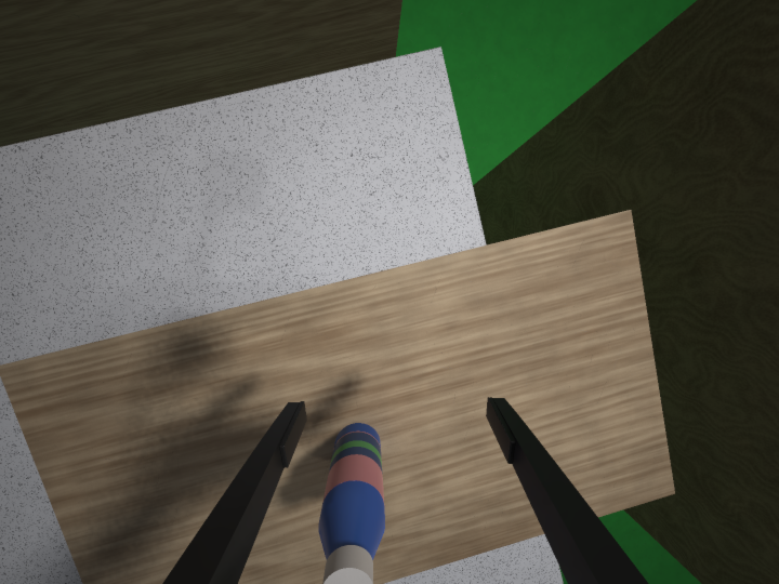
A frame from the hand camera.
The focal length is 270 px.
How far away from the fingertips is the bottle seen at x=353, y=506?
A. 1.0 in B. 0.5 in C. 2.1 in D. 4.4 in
D.
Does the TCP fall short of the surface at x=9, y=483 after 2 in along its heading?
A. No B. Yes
B.
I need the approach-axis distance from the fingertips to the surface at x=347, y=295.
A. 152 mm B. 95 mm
A.
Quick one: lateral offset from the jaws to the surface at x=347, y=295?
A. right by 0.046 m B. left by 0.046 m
B.
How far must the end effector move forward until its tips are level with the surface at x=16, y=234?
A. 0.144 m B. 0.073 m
A.
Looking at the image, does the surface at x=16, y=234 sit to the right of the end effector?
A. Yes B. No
B.
